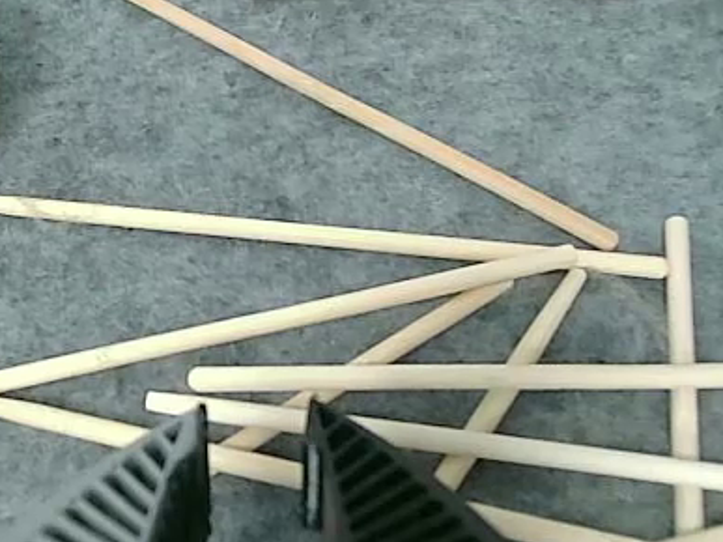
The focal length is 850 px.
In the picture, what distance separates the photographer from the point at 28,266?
21.1cm

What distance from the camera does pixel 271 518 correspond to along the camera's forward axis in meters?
0.184

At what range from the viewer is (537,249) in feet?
0.703

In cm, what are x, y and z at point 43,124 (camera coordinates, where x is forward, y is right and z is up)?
(23.0, -8.9, 4.1)

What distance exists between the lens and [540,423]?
0.194m

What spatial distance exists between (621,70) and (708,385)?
0.315ft

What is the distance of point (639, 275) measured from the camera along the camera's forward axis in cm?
21.3

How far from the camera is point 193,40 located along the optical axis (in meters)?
0.247

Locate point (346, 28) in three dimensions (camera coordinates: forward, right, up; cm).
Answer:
(25.1, -0.4, 7.1)

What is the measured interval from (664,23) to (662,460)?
0.439 feet

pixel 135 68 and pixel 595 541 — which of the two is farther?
pixel 135 68

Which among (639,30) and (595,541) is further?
(639,30)

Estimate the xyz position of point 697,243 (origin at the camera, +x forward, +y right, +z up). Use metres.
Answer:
(0.222, 0.083, 0.007)

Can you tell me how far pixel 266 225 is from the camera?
0.216 meters

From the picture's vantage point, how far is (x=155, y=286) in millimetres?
211

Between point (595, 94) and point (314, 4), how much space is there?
0.278ft

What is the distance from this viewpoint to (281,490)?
7.31 inches

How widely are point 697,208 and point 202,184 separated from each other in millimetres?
128

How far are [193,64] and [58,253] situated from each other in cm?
6.9

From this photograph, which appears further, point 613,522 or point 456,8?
point 456,8

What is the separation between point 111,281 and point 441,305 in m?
0.083
